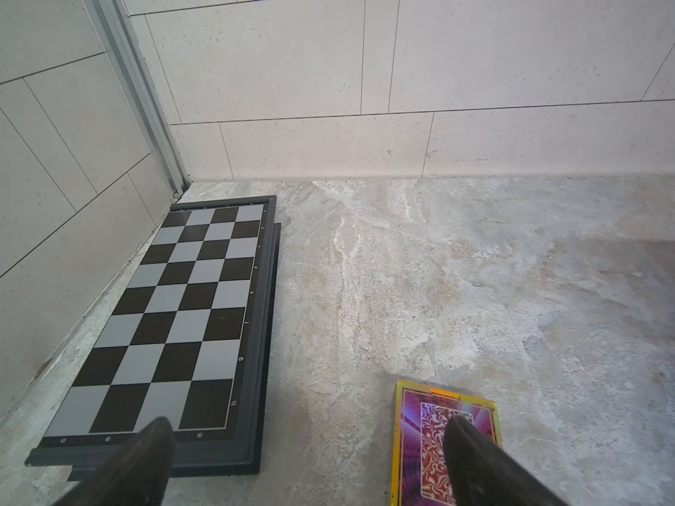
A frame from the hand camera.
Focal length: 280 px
hand lateral shift for the chessboard at (176, 361)	9.2 centimetres to the left
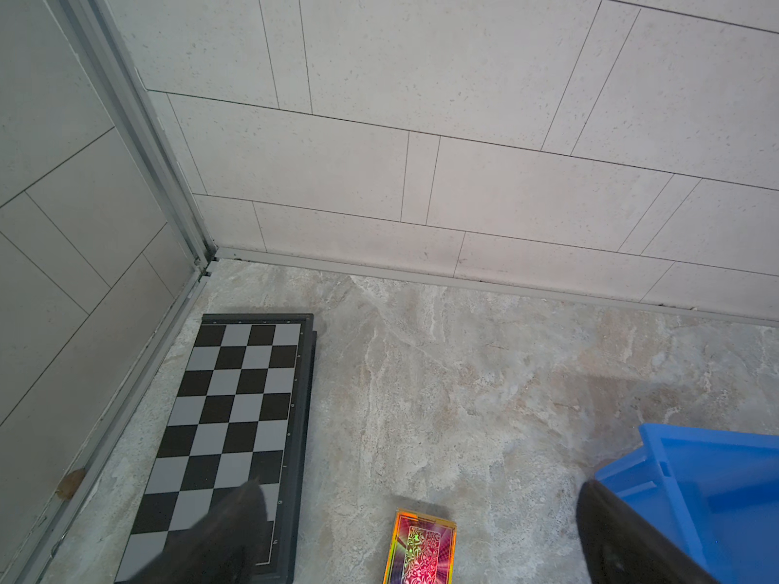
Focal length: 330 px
hand lateral shift for the shiny patterned card	0.5 centimetres to the left
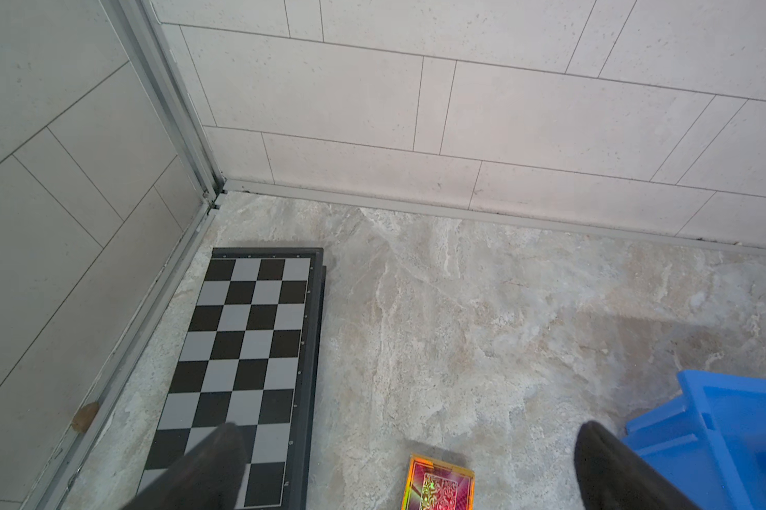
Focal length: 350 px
hand lateral shift for the shiny patterned card	1.7 centimetres to the right
